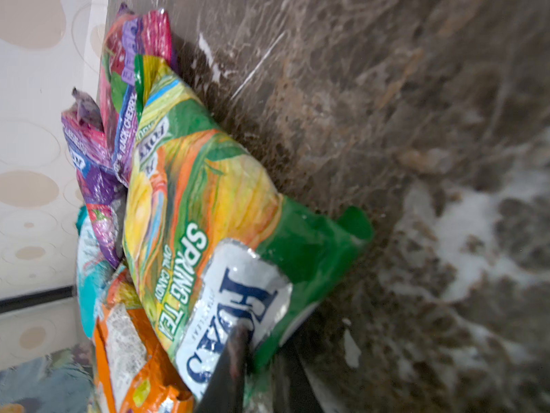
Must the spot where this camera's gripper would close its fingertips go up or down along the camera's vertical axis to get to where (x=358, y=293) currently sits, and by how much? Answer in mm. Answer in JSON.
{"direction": "up", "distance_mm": 23}

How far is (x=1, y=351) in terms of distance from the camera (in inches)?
23.35

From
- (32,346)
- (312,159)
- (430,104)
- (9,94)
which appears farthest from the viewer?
(32,346)

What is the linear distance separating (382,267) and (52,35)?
0.514m

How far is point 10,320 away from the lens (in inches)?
25.11

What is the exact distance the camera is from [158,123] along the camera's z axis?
0.106 meters

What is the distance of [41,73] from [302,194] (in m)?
0.503

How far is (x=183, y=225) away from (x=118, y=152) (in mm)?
112

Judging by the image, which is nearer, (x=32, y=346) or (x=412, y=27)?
(x=412, y=27)

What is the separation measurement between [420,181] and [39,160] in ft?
2.089

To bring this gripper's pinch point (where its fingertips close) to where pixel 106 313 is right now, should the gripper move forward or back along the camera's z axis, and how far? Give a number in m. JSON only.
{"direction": "forward", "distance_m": 0.100}

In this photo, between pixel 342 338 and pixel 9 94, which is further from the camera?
pixel 9 94

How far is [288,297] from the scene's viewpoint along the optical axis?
6.6 centimetres

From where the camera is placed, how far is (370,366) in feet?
0.250

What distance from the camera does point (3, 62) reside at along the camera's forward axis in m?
0.315

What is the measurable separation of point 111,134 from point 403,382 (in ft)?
0.634

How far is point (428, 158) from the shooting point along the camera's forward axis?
6.4cm

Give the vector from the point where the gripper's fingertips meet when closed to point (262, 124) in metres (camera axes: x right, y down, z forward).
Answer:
(0.001, -0.085, 0.011)

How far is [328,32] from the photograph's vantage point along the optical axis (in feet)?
0.271

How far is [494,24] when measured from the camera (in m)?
0.055

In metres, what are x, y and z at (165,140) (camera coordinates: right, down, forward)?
(-0.049, -0.028, 0.100)

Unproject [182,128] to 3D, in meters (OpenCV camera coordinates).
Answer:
(-0.040, -0.032, 0.097)

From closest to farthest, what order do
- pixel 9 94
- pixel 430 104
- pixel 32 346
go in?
pixel 430 104 → pixel 9 94 → pixel 32 346

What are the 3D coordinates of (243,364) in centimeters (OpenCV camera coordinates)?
(-1.0, 4.7, 7.2)

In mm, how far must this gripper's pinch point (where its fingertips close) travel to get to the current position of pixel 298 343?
17

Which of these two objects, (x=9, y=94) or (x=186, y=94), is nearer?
(x=186, y=94)

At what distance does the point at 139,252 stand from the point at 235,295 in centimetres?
6.3
